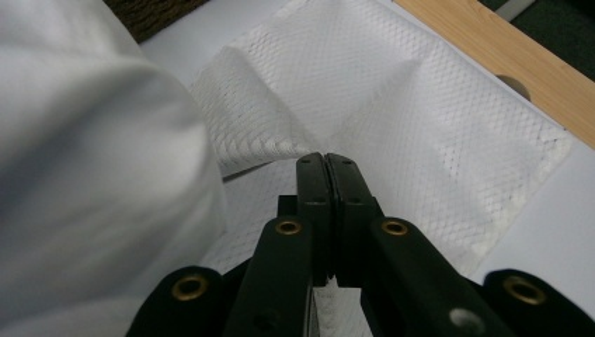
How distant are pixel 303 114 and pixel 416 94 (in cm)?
10.5

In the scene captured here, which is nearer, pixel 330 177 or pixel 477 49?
pixel 330 177

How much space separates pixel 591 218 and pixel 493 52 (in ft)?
0.560

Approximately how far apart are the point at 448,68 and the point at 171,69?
255 mm

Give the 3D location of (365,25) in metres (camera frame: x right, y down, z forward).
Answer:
(0.067, -0.139, 0.293)

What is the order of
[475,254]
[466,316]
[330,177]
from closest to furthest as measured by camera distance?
[466,316]
[330,177]
[475,254]

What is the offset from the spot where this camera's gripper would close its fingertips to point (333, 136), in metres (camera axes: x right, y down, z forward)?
(0.022, -0.036, 0.147)

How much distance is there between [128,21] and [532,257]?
15.03 inches

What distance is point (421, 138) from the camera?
26.4cm

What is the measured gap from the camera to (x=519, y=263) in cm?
23.8

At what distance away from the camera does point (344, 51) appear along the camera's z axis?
284 mm

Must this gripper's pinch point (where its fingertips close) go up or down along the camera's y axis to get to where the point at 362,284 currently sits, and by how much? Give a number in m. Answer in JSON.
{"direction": "down", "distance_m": 0.023}

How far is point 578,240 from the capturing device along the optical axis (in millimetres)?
246

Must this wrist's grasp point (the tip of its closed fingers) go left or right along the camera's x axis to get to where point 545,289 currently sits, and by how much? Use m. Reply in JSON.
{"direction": "right", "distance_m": 0.038}

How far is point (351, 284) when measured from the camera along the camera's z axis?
83 mm

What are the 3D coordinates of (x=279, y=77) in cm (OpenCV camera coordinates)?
(-1.5, -8.2, 27.2)

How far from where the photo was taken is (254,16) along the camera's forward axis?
0.954 ft

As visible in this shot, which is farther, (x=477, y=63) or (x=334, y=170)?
(x=477, y=63)

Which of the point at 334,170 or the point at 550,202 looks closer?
the point at 334,170

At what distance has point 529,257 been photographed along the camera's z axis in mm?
240

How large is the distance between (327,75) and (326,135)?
0.195 ft

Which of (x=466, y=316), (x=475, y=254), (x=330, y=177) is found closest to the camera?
(x=466, y=316)

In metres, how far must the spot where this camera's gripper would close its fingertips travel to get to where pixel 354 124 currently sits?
0.164

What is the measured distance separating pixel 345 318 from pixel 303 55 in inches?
8.66

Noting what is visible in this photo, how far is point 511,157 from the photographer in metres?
0.262

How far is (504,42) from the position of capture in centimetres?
30.4

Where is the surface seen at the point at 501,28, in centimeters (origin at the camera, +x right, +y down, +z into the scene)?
(21.1, -14.4, 31.0)
